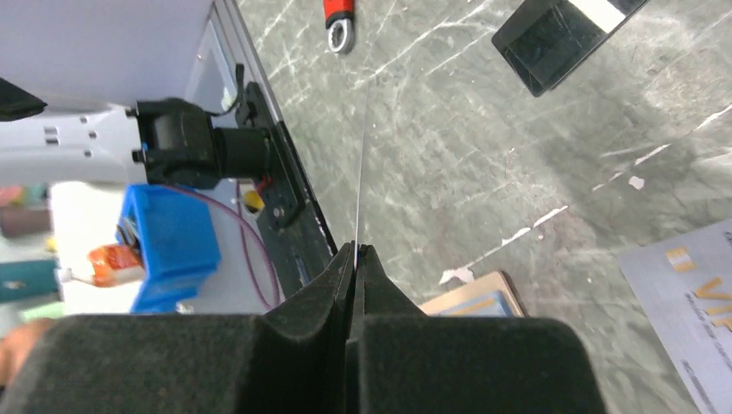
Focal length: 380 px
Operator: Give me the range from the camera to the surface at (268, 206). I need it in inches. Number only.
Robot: 18.8
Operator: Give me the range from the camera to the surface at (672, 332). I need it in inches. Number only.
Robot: 7.5
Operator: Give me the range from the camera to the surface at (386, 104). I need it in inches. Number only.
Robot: 12.9
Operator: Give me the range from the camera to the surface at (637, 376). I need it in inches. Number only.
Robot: 7.9
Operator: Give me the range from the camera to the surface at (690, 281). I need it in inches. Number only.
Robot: 7.2
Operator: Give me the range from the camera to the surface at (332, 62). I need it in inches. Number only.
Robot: 15.0
